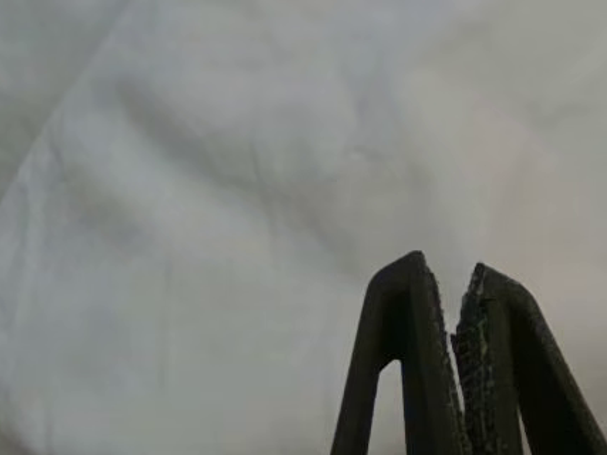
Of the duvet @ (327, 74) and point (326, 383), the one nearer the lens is point (326, 383).
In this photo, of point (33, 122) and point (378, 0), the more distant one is point (33, 122).
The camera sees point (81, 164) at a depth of 0.261 metres.
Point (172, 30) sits 0.253 metres from the camera.
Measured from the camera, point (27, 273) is 0.264 metres away.
